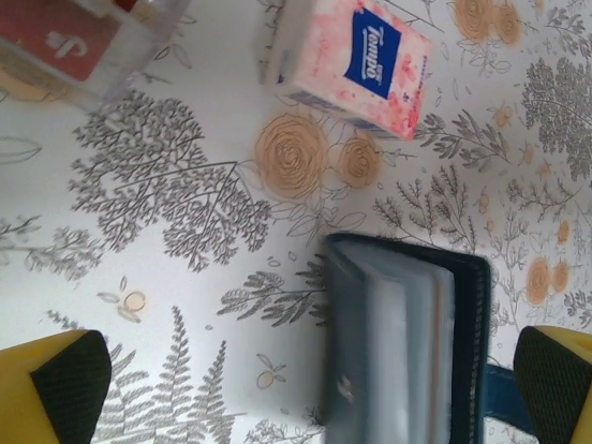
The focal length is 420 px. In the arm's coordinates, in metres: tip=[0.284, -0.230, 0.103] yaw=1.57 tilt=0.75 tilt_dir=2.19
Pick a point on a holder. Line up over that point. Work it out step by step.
Holder: at (407, 343)
Spot straight below the gripper: (174, 277)
Offset right in the picture ≈ 0.060 m
Offset up in the picture ≈ -0.022 m
Picture right, in the arm's axes = (cos(yaw), sin(yaw)) = (cos(1.57), sin(1.57)) = (0.001, 1.000)
Picture up, in the arm's axes = (-sin(yaw), cos(yaw)) = (-1.000, 0.001)
Move = offset right · picture right + offset up · picture up = 0.060 · (0.001, 1.000) + (-0.022) · (-1.000, 0.001) = (0.022, 0.060) m
New position = tip + move = (0.284, -0.230) + (0.022, 0.060) = (0.306, -0.170) m
Length of the move = √(0.022² + 0.060²) = 0.064 m
Lined up already (within 0.02 m)? 0.064 ≥ 0.02, so no
